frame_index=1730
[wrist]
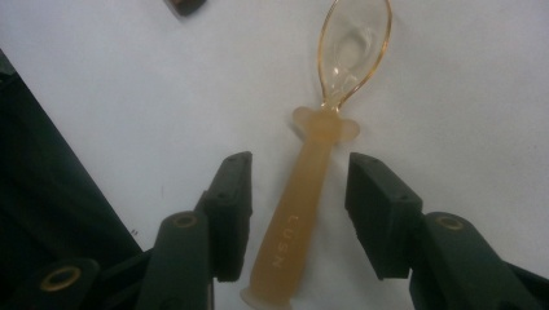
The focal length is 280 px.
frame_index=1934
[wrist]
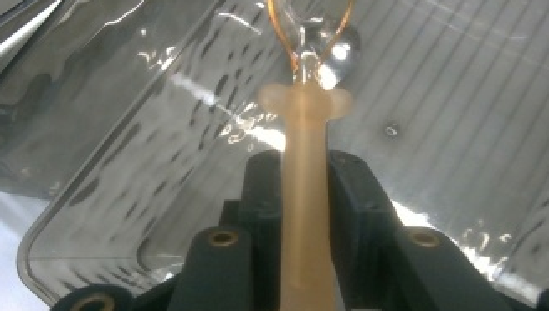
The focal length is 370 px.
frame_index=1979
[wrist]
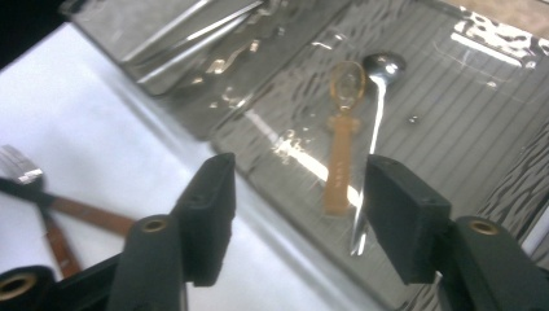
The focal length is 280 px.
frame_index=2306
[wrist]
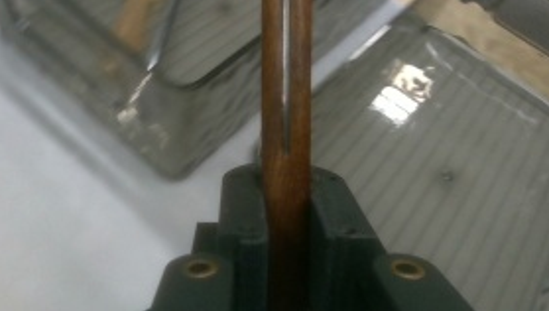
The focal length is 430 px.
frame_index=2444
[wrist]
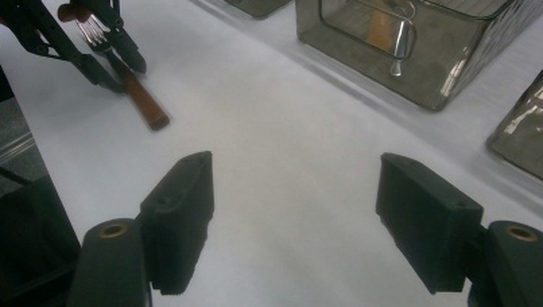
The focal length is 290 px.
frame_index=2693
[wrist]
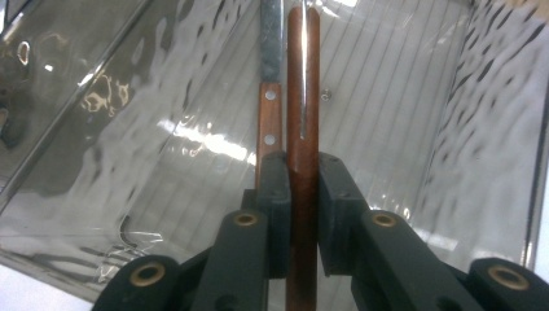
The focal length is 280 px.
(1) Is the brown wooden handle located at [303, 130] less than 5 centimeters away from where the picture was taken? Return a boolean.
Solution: false
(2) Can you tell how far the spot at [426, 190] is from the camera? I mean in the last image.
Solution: 16.2 centimeters from the camera.
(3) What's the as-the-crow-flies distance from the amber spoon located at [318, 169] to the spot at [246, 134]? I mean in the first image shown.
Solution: ~3.6 centimeters
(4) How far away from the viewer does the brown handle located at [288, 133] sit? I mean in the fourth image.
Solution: Roughly 8.7 centimeters from the viewpoint.
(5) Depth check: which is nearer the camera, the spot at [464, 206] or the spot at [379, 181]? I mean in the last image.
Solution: The nearer one is the spot at [464, 206].
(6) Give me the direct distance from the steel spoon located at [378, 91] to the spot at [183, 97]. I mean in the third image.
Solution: Estimated: 18.4 centimeters.
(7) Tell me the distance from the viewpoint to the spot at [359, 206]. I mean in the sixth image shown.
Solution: I'd say 7.3 centimeters.
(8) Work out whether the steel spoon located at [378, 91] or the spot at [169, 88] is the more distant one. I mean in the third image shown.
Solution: The spot at [169, 88], I'd say.
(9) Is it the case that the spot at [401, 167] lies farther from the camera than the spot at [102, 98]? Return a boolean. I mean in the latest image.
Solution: true
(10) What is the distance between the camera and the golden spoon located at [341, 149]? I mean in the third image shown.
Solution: Somewhere near 22.1 centimeters.
